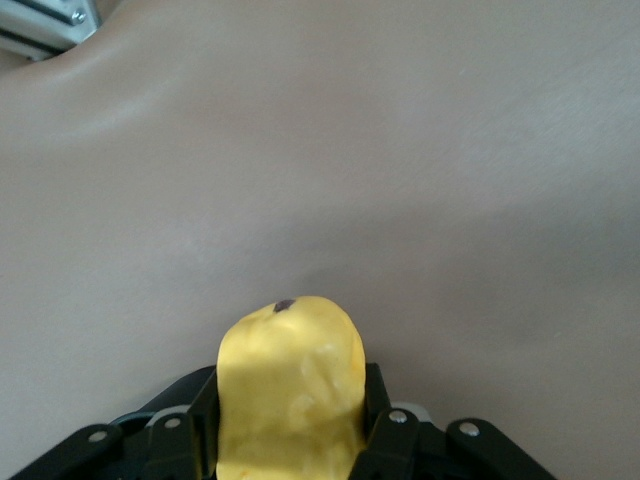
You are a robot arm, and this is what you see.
I'd like to know the distance between the potato at (291, 384) and the spot at pixel (565, 414). Answer in inches. Tell me briefly.
Answer:
Close to 9.6 inches.
I'd like to know the distance between the spot at pixel (404, 24) and the spot at pixel (583, 129). Answer in inches. Tell me briefly.
Answer:
Close to 5.3 inches.
I'd like to know the distance between the spot at pixel (378, 297) and the spot at pixel (74, 151). Answer in inches. Tell me briefly.
Answer:
Close to 12.1 inches.
I'd like to know the distance between the spot at pixel (235, 222) and the spot at pixel (502, 60). Answer in inches. Tell me briefly.
Answer:
Close to 8.9 inches.
So how far away from us is the potato at (291, 384) in this picture in inches? Tell me briefly.
Answer:
Maybe 4.8 inches.
Determine whether the spot at pixel (74, 151) or the spot at pixel (378, 297) is closer to the camera. Answer in a sentence.
Answer:
The closer one is the spot at pixel (378, 297).
